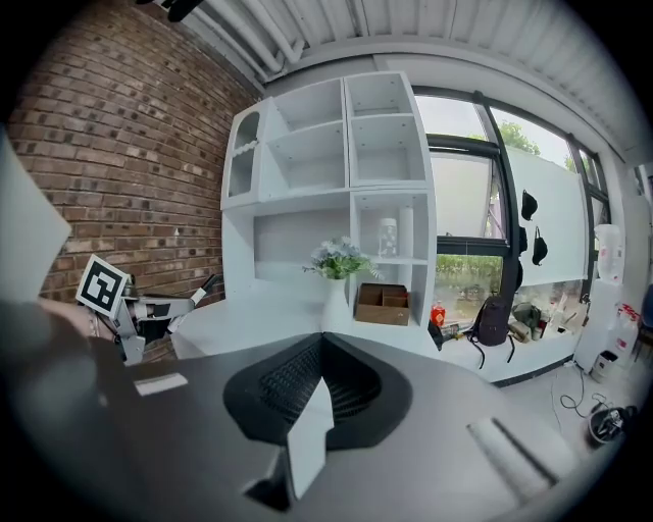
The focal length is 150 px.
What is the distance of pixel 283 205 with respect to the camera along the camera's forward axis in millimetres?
720

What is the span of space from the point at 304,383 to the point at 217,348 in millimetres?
467

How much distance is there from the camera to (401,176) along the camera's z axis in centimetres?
67.3

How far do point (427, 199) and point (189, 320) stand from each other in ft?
3.381

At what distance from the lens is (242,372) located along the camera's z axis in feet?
0.180

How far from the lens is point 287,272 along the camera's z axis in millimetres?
967

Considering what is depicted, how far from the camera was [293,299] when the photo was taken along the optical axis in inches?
33.33

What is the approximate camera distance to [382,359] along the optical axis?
7.0cm

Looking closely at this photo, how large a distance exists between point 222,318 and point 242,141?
913 mm

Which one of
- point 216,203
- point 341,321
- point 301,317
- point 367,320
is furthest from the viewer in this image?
point 216,203

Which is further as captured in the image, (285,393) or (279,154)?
(279,154)

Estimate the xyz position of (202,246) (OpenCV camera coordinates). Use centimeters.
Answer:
(-70.6, -6.9, 75.2)

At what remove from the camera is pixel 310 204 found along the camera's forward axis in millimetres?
717

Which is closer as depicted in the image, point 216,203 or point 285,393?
point 285,393

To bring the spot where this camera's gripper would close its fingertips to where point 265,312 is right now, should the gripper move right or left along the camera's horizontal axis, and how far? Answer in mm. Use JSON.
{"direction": "left", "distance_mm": 262}

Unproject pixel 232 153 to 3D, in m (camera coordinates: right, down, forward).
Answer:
(-0.519, -0.588, 0.687)

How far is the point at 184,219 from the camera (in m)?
0.632

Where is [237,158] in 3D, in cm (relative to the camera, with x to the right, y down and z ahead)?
(-47.2, -53.9, 68.0)

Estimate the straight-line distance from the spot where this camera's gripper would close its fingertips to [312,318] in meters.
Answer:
0.549

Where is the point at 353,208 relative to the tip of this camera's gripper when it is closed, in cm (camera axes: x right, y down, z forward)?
(11.0, -23.0, 42.3)

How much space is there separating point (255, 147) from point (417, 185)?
74.6 cm

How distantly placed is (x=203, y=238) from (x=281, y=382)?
3.240 ft

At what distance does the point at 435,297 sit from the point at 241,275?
1441 millimetres

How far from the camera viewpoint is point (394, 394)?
43 millimetres

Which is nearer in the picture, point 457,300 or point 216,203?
point 216,203

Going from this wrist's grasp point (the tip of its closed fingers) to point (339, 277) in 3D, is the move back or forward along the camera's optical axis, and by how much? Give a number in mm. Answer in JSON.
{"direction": "forward", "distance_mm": 337}

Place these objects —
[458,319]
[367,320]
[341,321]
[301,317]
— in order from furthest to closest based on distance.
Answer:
[458,319] → [301,317] → [367,320] → [341,321]
